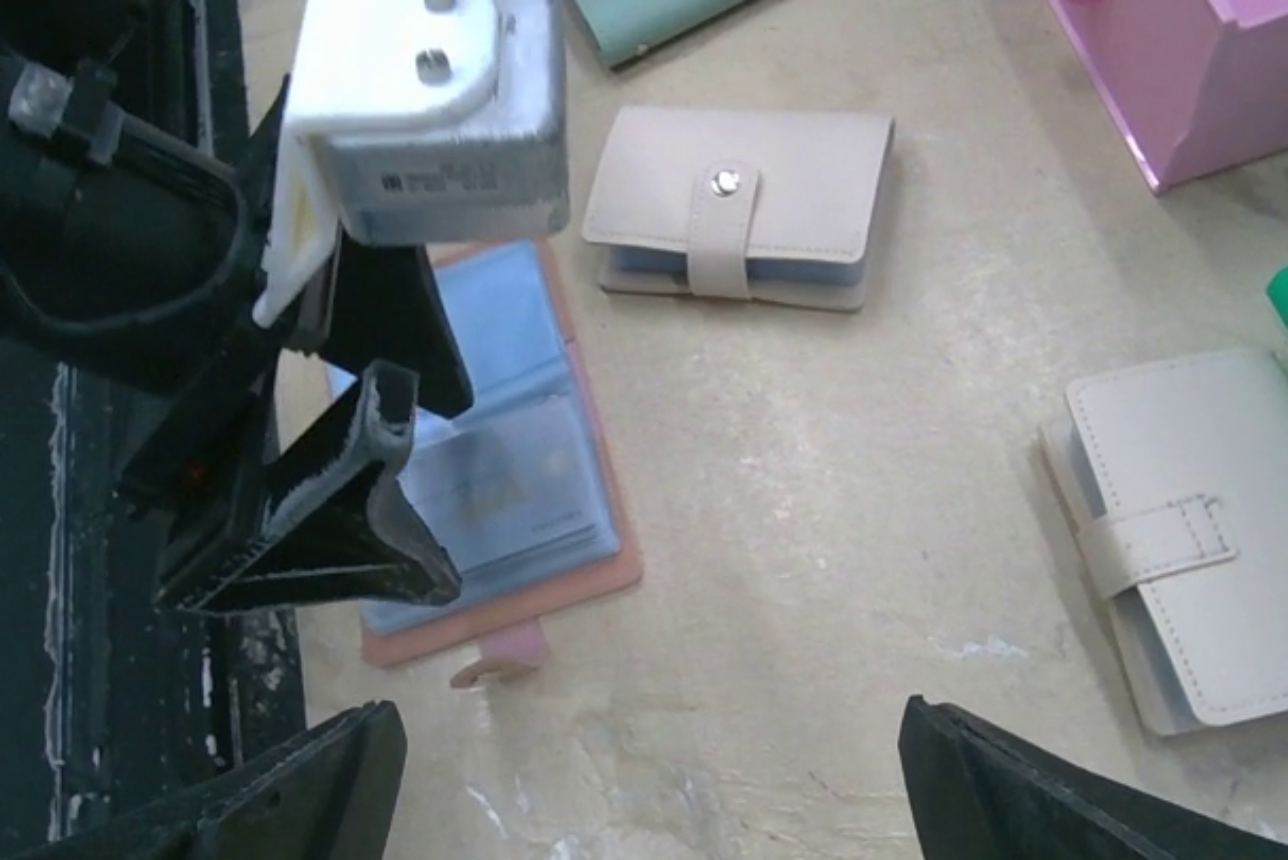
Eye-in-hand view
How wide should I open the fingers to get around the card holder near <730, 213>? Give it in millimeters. 73 mm
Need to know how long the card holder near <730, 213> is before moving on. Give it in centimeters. 10.5 cm
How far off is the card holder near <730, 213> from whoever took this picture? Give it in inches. 12.9 in
